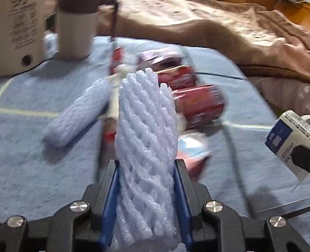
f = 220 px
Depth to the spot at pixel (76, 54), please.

Depth: 36.2cm.

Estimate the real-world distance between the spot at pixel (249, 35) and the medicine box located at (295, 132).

Looks like 103.7cm.

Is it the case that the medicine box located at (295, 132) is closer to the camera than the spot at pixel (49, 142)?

yes

